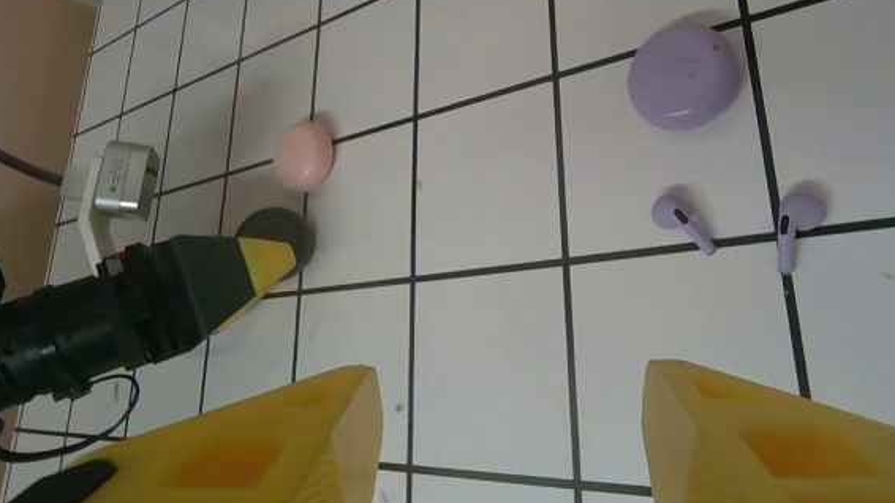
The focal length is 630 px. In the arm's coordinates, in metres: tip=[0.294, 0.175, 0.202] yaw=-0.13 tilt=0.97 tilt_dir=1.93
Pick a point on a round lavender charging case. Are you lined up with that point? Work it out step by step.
Round lavender charging case: pixel (682, 75)
Spot straight below the gripper: (789, 390)
Gap right in the image ≈ -0.017 m
Gap up in the image ≈ 0.131 m
Image right, in the arm's axes = (cos(yaw), sin(yaw)) = (cos(-0.13), sin(-0.13)) = (0.992, -0.130)
Image up, in the arm's axes = (-sin(yaw), cos(yaw)) = (0.130, 0.992)
Move = gap right × image right + gap up × image up = -0.017 × (0.992, -0.130) + 0.131 × (0.130, 0.992) = (0.000, 0.132) m
Goal = tip + move = (0.294, 0.175) + (0.000, 0.132) = (0.294, 0.307) m
Distance to move = √(0.000² + 0.132²) = 0.132 m
Lined up (within 0.02 m)? 0.132 ≥ 0.02, so no
